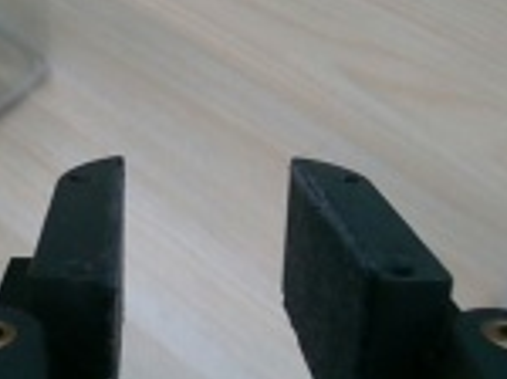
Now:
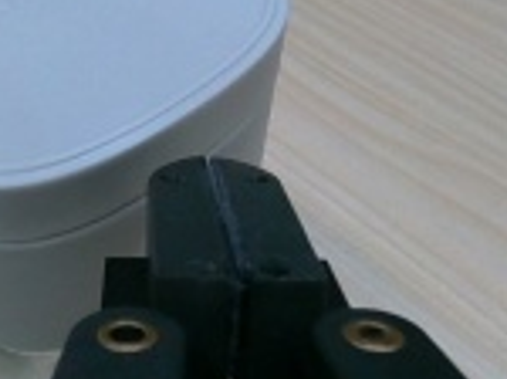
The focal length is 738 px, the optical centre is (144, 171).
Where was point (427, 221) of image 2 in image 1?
[213, 5]
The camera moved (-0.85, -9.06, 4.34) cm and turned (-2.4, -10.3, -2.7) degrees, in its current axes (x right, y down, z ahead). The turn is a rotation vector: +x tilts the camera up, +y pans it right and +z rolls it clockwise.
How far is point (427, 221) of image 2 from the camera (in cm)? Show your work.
Match in image 1: (213, 5)
Lens distortion: small
With the camera's turn undone = (213, 5) rotated by (2.4, 10.3, 2.7) degrees = (361, -28)
Disparity in y = -28 - 221 = -249 px
Pixels from centre = -28 - 171 = -199 px
Depth = (focal length * move down - pixels from centre * move ahead) / disparity = (738 * (-9.06) - (-199) * 4.34) / (-249) = (-6686.28 - (-863.66)) / (-249) = -5822.62 / (-249) = 23.4 cm
